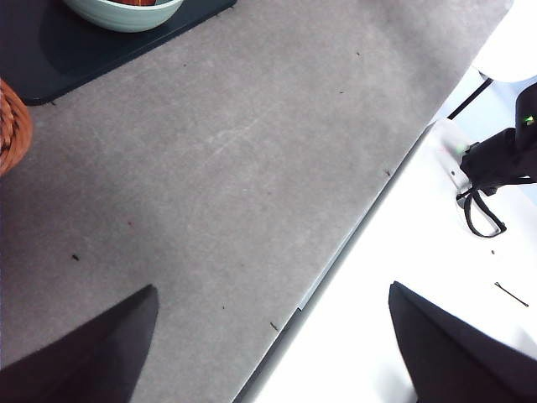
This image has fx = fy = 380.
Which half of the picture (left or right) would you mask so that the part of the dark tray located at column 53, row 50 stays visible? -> right
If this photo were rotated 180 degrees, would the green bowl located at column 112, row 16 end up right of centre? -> yes
